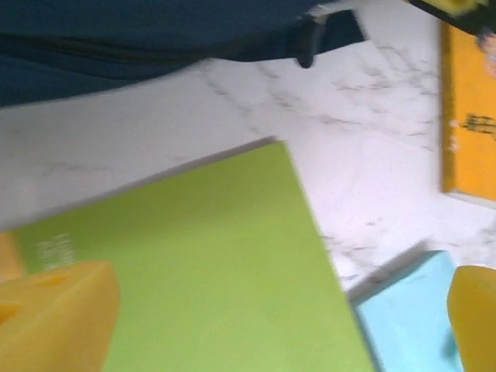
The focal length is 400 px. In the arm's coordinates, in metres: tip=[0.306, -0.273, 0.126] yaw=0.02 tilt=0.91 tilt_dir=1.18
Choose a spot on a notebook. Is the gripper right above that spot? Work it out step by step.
Notebook: pixel (189, 273)
Going straight down, the gripper lands at: (178, 282)
Gap right in the image ≈ 0.005 m
Gap up in the image ≈ 0.005 m
Image right, in the arm's axes = (cos(yaw), sin(yaw)) = (cos(0.02), sin(0.02)) = (1.000, 0.020)
Image up, in the arm's axes = (-sin(yaw), cos(yaw)) = (-0.020, 1.000)
Move = gap right × image right + gap up × image up = 0.005 × (1.000, 0.020) + 0.005 × (-0.020, 1.000) = (0.005, 0.005) m
Goal = tip + move = (0.306, -0.273) + (0.005, 0.005) = (0.311, -0.268) m
Length of the move = √(0.005² + 0.005²) = 0.007 m
Lined up (within 0.02 m)? 0.007 < 0.02, so yes
